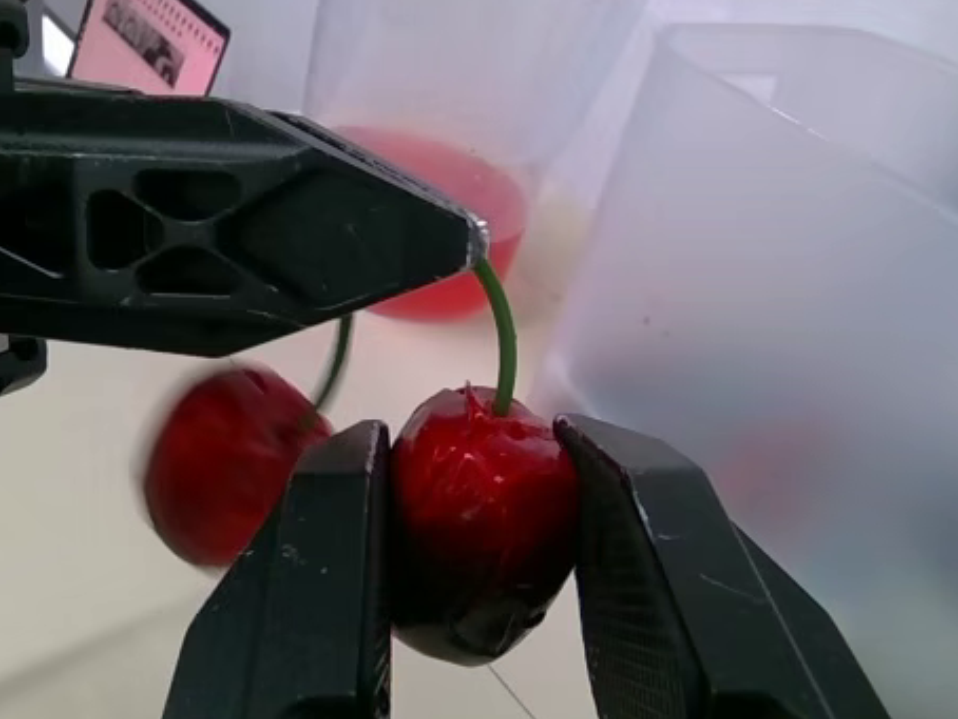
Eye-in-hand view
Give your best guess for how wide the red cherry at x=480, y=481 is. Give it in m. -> 0.018
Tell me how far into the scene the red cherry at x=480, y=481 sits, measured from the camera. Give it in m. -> 0.083
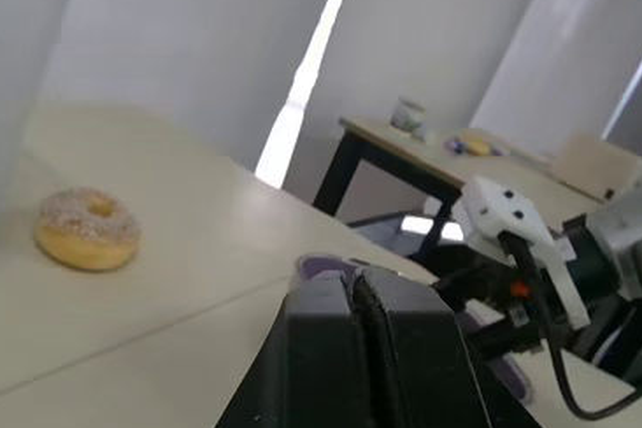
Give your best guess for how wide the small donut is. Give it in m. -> 0.074
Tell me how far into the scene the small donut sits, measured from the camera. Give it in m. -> 0.488
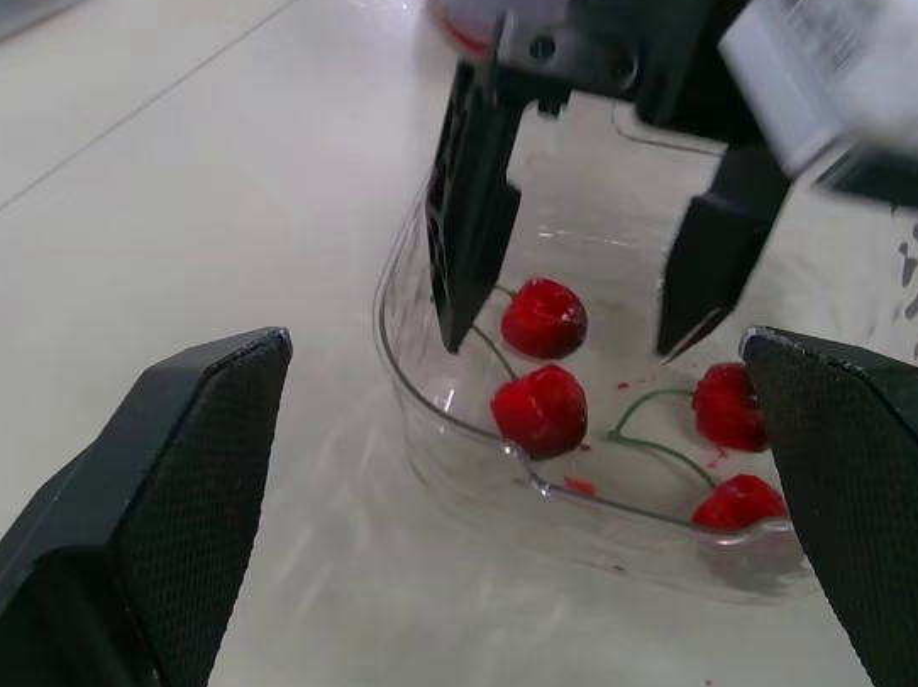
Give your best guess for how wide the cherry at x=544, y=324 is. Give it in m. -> 0.028
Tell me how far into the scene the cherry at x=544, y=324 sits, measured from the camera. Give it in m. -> 0.232
